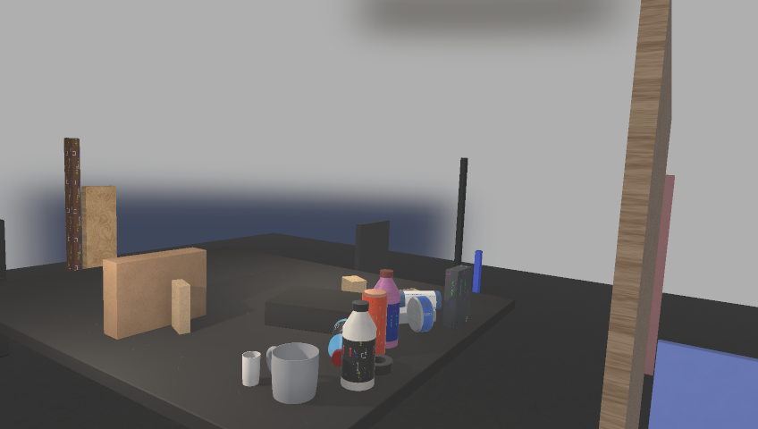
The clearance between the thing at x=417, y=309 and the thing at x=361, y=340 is 25.2 cm.
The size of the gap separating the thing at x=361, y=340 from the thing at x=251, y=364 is 14.4 cm.
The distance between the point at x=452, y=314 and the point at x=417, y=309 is 10.6 cm.
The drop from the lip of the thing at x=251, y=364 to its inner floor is 4.4 cm.
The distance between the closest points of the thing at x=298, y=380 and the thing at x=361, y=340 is 4.7 cm.
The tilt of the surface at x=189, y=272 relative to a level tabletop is 90 deg.
